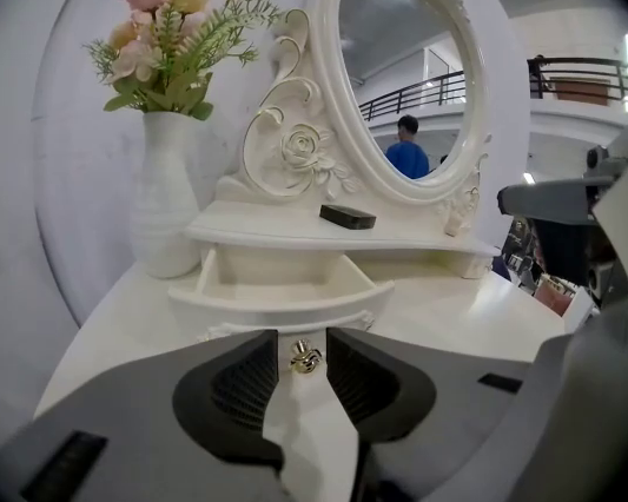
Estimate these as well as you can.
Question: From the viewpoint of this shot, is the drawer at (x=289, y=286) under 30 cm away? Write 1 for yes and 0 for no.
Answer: 1

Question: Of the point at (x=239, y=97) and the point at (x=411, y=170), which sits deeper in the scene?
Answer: I'd go with the point at (x=411, y=170).

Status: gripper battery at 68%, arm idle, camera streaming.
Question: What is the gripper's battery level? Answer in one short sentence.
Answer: The gripper's battery is at 68%.

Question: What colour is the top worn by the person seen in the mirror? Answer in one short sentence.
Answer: The person's top is blue.

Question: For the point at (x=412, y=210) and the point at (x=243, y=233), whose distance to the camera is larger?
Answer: It's the point at (x=412, y=210).

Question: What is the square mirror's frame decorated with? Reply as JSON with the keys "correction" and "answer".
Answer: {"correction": "The mirror is oval, not square.", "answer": "carved scrolls and a rose"}

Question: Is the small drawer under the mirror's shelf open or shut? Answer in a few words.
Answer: It is open.

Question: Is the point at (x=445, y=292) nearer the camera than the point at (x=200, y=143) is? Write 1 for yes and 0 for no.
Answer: 0

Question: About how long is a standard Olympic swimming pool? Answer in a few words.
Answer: 50 metres

